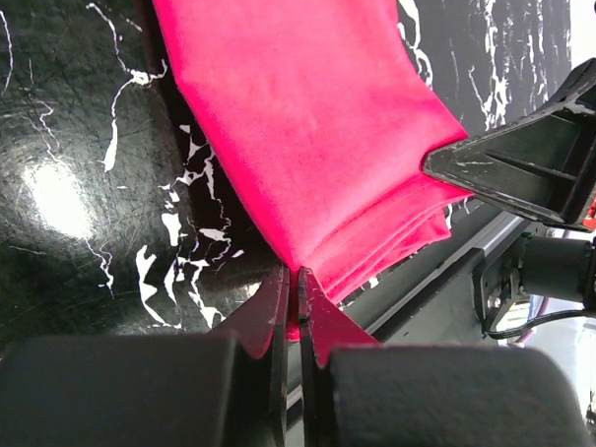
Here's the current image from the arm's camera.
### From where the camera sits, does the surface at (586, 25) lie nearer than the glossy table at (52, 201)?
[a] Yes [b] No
b

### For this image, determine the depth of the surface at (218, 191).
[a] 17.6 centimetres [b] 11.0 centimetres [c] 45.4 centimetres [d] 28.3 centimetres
a

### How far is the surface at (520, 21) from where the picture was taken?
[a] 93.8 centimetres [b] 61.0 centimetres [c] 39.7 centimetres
c

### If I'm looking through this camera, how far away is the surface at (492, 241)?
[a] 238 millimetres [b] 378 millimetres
b

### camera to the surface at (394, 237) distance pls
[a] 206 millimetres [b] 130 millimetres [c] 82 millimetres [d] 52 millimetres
a

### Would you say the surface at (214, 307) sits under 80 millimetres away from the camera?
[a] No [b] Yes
a

